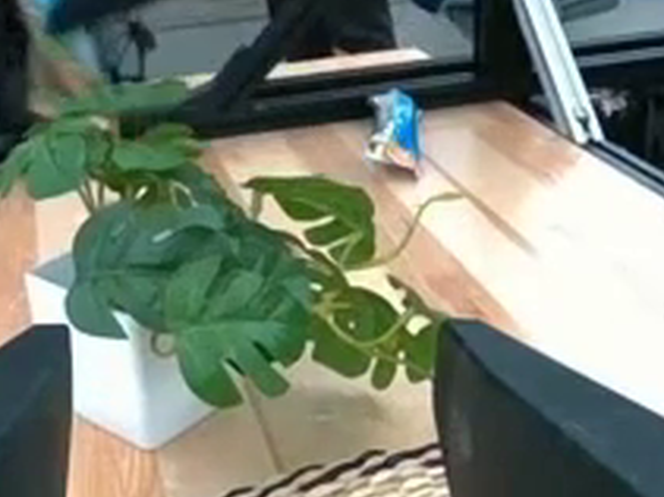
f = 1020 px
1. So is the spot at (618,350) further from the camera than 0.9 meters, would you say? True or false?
false
